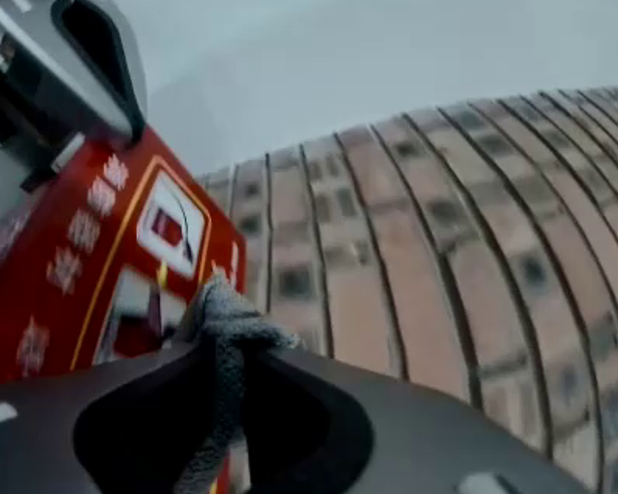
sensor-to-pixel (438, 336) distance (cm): 20.1
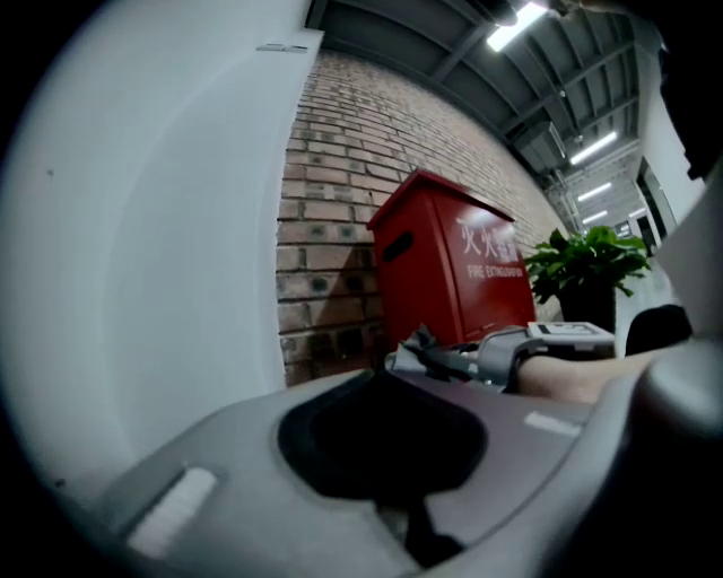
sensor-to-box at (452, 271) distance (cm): 21.3
